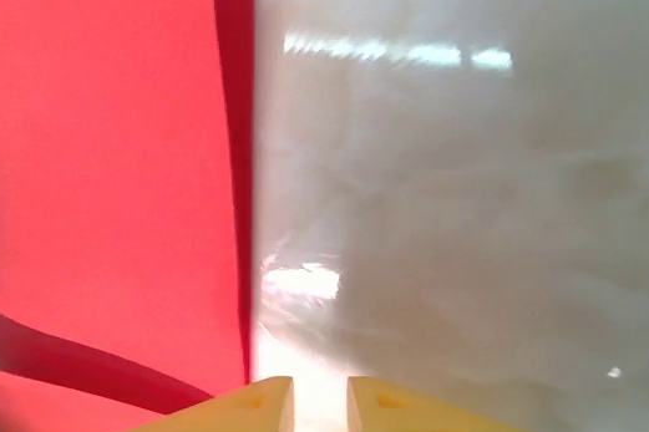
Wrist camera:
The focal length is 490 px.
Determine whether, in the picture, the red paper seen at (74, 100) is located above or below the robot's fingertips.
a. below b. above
b
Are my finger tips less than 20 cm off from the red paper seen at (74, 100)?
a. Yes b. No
a
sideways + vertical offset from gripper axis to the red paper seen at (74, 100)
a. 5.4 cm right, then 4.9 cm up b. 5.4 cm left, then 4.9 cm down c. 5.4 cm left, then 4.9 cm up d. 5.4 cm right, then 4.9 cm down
c
